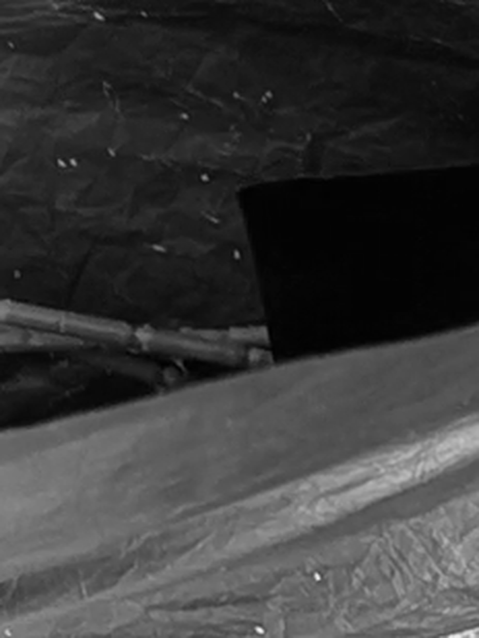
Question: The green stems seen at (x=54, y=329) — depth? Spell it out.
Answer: Fifteen centimetres

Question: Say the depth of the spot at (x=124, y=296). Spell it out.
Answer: Fourteen centimetres

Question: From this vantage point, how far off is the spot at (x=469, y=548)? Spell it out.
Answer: Seventeen centimetres

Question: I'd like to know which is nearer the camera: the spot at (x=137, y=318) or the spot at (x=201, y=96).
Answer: The spot at (x=201, y=96)

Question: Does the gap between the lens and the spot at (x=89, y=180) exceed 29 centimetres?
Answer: Nope

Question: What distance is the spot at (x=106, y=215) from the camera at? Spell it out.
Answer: Thirteen centimetres

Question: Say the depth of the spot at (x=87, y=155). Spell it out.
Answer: Thirteen centimetres

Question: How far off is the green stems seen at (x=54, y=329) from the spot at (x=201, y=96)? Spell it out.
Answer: Six centimetres

